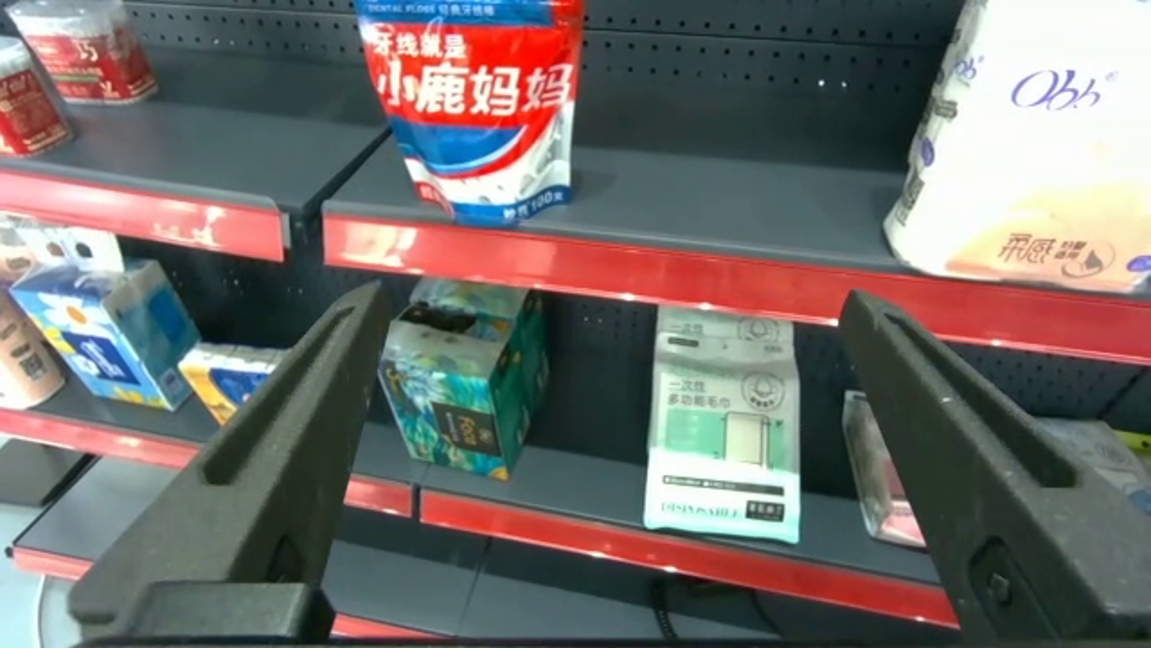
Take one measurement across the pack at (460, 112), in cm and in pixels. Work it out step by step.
Actual size ≈ 12.1 cm
Endpoints: (387, 112), (572, 112)
Size in the image = 572 - 387 = 185 px
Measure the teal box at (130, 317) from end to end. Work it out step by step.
Actual size ≈ 15.6 cm
Endpoints: (70, 367), (170, 285)
Size in the image = √((170 - 70)² + (367 - 285)²) = 129 px
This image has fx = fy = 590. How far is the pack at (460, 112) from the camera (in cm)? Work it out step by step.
Distance from the camera = focal length · actual size / size in the image = 590 · 12.1 / 185 = 38.6 cm
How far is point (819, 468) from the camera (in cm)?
71.6
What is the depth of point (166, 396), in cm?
69.7
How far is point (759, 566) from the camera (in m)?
0.641
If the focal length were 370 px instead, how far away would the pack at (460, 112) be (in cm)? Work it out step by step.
Distance from the camera = focal length · actual size / size in the image = 370 · 12.1 / 185 = 24.2 cm
